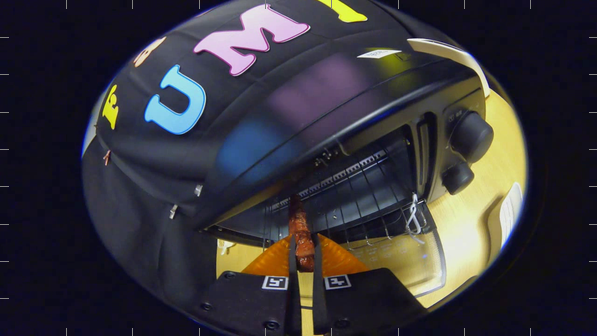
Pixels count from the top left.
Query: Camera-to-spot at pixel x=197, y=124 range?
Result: 19.2 in.
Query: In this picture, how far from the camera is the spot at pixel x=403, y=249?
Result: 5.9 in.
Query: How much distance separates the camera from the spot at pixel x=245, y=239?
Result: 8.0 in.
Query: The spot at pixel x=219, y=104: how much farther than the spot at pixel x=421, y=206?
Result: 11.9 in.
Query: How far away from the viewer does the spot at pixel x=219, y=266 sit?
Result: 16.8 in.
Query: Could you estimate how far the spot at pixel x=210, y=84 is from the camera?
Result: 14.9 in.
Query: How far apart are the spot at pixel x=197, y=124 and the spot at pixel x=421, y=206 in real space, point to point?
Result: 29.1 in.
